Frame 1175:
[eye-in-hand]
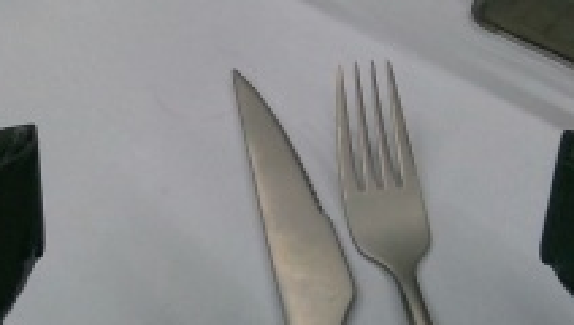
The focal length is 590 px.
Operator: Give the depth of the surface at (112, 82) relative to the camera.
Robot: about 22 cm
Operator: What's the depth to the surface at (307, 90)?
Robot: about 22 cm
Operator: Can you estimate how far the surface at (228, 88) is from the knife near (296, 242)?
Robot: about 7 cm
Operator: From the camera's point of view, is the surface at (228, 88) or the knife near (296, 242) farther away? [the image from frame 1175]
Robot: the surface at (228, 88)
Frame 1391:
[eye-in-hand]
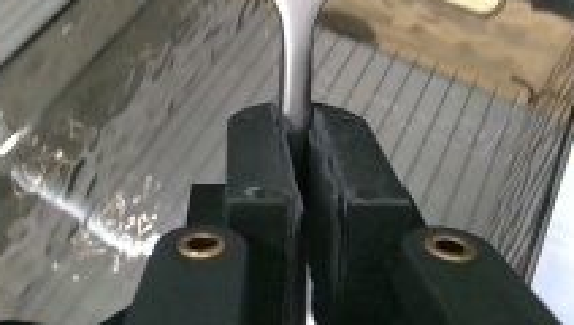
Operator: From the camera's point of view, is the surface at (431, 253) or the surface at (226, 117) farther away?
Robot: the surface at (226, 117)
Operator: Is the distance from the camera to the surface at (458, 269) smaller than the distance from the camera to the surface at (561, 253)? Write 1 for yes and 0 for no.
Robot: 1
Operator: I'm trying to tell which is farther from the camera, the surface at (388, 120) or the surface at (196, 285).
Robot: the surface at (388, 120)
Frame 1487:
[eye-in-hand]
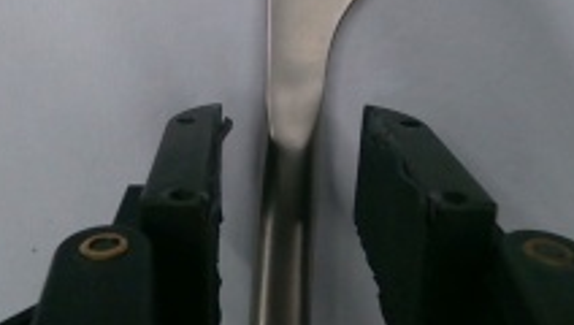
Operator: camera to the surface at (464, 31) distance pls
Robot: about 12 cm
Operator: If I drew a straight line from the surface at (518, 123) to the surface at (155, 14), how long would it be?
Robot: about 7 cm
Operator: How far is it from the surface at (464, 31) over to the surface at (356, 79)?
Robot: about 2 cm
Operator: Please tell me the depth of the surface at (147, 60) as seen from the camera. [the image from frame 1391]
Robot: about 24 cm
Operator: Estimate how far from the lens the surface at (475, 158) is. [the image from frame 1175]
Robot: about 19 cm
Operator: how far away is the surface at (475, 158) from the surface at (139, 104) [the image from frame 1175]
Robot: about 12 cm
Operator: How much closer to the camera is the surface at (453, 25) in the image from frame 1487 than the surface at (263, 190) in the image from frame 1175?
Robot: 7 cm
